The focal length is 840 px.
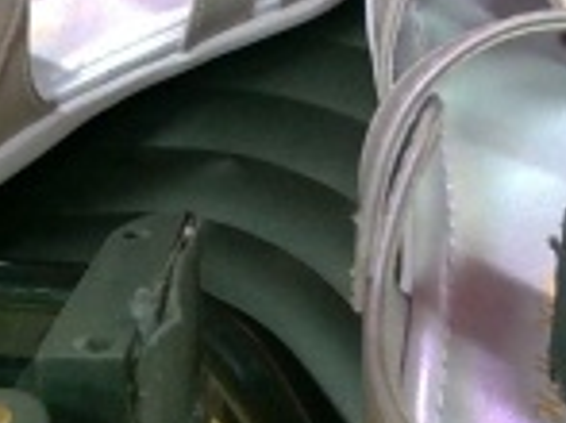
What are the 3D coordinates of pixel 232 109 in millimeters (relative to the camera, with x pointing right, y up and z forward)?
(-12, 26, 212)

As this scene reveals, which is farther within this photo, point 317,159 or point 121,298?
point 317,159

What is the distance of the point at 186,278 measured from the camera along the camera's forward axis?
0.091 meters

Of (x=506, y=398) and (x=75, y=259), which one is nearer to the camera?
(x=506, y=398)

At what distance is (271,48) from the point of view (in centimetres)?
21.6

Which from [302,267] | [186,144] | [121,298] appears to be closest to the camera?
[121,298]

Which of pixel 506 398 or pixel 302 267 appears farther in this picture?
pixel 302 267

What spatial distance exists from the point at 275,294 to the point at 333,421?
0.111 ft

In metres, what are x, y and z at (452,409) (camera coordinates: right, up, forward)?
(0.024, -0.028, 0.117)

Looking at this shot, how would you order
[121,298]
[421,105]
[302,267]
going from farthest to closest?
[302,267] > [421,105] > [121,298]

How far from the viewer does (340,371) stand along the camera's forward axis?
6.56 inches

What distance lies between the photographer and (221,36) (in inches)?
7.98

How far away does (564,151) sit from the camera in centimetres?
13.3

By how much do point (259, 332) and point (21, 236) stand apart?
0.069 m

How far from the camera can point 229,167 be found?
0.676 ft

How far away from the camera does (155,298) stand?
8.2cm

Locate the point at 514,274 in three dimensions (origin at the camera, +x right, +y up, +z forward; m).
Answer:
(0.034, -0.009, 0.122)

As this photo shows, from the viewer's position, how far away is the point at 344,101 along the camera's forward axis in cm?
20.3

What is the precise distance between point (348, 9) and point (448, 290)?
0.111 metres

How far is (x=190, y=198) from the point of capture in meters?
0.206

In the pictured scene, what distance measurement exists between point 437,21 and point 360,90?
6.5cm

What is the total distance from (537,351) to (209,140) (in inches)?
4.47
